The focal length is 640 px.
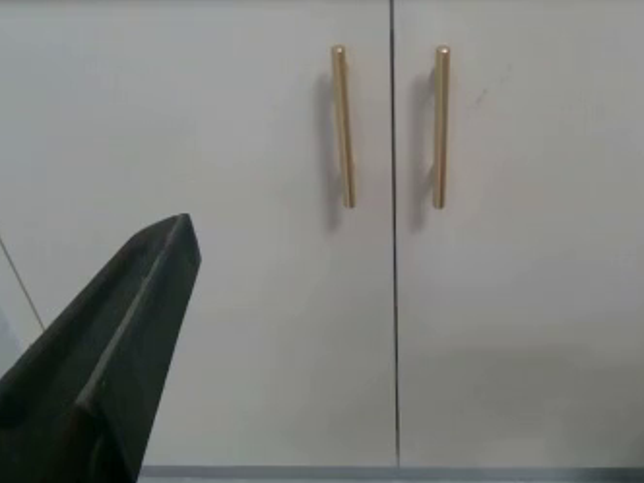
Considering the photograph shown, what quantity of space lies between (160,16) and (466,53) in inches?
9.28

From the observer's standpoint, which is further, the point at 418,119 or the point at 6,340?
the point at 6,340

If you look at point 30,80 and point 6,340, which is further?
point 6,340

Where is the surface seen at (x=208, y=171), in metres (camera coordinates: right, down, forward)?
(-0.100, -0.060, 0.569)

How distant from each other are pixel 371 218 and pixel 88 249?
0.279 meters

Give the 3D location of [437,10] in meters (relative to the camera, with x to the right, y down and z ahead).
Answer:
(0.086, -0.172, 0.468)

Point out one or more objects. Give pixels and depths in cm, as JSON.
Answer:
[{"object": "cabinet doors", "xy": [381, 235], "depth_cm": 59.4}]

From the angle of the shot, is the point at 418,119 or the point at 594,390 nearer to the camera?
the point at 418,119

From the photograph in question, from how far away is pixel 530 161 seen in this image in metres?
0.533

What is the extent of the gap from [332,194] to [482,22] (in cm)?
19.6

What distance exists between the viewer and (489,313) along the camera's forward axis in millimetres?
640

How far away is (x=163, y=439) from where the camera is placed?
0.805m

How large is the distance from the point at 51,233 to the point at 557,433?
0.619 metres

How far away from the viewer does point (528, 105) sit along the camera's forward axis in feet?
1.652

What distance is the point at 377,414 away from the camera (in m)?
0.753

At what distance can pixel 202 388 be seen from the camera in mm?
746

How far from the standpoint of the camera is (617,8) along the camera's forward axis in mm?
452

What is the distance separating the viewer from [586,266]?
593 mm
